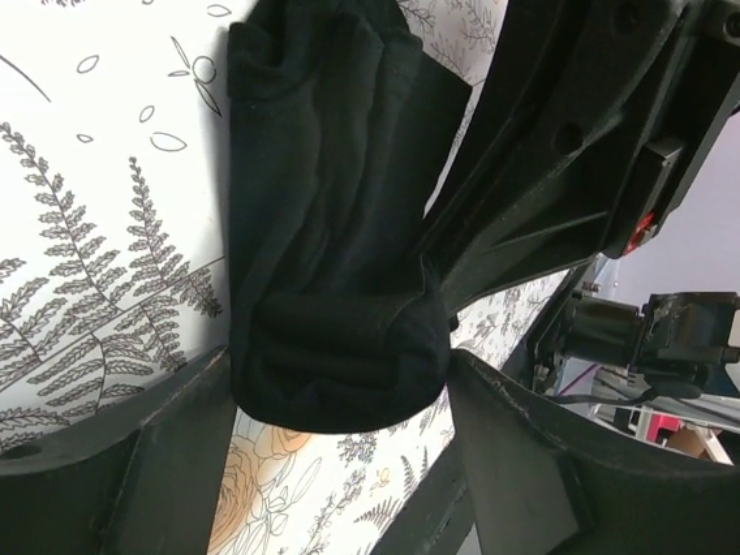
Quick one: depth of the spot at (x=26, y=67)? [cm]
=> 9.3 centimetres
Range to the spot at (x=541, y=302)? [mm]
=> 441 millimetres
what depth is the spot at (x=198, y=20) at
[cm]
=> 12.2 centimetres
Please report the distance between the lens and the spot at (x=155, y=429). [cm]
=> 8.4 centimetres
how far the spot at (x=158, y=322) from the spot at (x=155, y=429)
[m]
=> 0.049 metres
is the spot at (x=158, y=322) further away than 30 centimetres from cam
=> no
